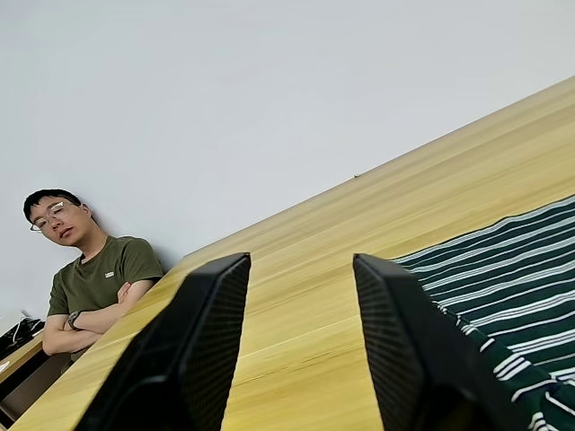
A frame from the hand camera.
**Give me the range from the camera to the surface at [498, 206]. In centimeters, please. Format: JSON**
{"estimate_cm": 37.6}

**From the camera, how far is the surface at [116, 225], in centimeters? Format: JSON**
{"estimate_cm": 99.3}

**how far apart the surface at [116, 225] and the surface at [510, 356]
In centimeters, please. Format: JSON**
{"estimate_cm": 113.5}

**Compute the depth of the surface at [399, 210] in camera coordinates. In centimeters, please. Format: JSON**
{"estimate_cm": 50.8}

**Distance of the surface at [515, 268] relative to the surface at [458, 318], in centimeters? Format: JSON**
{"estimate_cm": 10.0}

**How far away from the viewer does the surface at [458, 318] sit, in centimeters? Format: JSON**
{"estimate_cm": 21.6}

